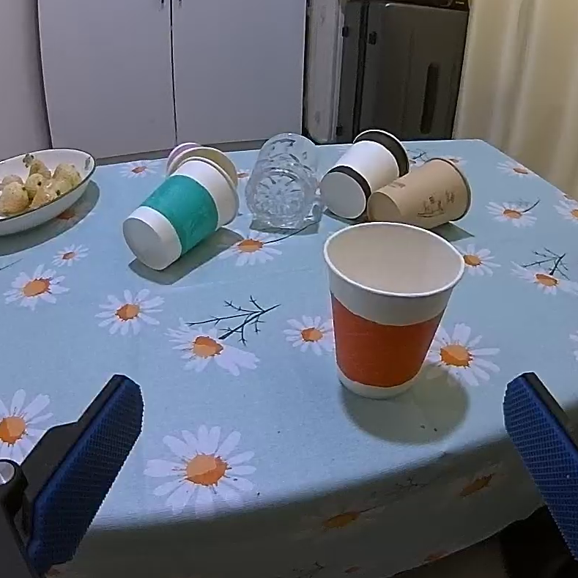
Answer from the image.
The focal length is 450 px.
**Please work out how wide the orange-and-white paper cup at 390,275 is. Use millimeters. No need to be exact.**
63 millimeters

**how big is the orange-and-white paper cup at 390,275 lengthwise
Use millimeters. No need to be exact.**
100 millimeters

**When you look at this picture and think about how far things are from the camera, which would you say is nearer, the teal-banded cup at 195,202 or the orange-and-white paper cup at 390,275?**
the orange-and-white paper cup

